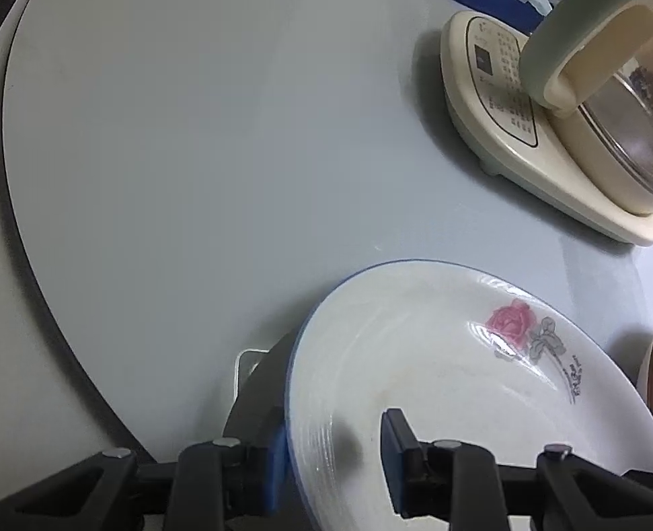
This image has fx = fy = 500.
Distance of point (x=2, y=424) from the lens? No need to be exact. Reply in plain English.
About 17 cm from the camera.
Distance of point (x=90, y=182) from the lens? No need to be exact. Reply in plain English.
About 21 cm from the camera.
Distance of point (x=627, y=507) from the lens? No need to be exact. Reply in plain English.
About 7 cm from the camera.
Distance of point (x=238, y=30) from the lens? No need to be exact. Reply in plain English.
About 29 cm from the camera.
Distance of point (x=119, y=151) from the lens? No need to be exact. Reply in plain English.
About 22 cm from the camera.
